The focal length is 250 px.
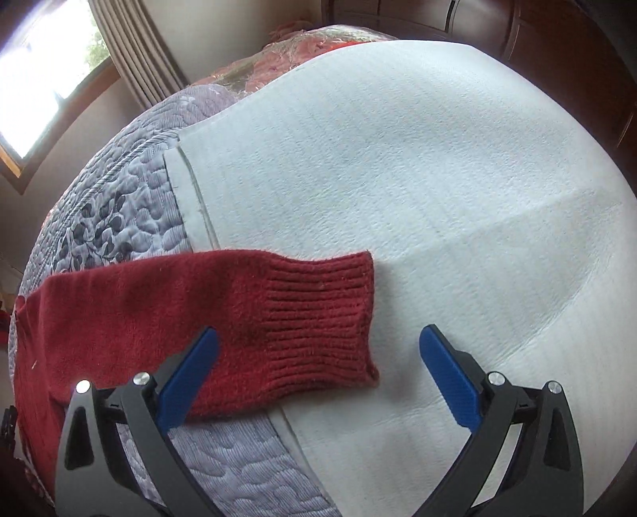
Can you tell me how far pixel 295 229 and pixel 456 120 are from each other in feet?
0.462

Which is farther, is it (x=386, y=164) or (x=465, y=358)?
(x=386, y=164)

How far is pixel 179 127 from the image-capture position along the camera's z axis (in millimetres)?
204

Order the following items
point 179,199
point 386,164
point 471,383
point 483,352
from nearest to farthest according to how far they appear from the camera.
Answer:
point 471,383 < point 483,352 < point 386,164 < point 179,199

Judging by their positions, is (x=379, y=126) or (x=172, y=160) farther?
(x=172, y=160)

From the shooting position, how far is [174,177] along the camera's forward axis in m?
0.186

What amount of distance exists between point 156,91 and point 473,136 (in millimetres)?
1701

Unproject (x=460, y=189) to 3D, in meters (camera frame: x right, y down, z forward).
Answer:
(0.085, -0.043, 0.125)

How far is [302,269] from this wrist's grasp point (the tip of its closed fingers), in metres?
0.034

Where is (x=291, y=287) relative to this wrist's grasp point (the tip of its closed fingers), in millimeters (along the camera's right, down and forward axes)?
(-16, -23, 3)

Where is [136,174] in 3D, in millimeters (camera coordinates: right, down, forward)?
(-188, -90, 187)

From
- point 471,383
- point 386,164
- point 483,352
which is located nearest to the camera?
point 471,383

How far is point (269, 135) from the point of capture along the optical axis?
175mm

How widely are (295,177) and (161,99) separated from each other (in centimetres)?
162.6

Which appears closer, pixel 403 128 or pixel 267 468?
pixel 267 468

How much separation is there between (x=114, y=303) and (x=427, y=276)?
0.222 m

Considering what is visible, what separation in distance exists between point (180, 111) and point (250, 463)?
0.345 meters

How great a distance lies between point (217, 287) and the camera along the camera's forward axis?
0.136m

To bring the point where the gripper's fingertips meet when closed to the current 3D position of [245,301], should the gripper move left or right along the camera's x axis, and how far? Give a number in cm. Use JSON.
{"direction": "left", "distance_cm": 4.3}

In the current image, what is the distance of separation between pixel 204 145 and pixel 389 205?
17.4 cm

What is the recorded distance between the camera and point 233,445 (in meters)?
0.119

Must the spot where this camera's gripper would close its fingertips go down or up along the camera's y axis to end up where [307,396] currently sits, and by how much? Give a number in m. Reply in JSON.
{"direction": "down", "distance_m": 0.042}

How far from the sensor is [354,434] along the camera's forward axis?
11.6cm

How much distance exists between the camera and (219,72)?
800 millimetres

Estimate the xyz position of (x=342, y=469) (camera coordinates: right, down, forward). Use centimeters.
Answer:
(1.4, 13.0, 11.2)

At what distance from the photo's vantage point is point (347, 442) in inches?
4.57

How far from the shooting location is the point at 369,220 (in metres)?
0.140
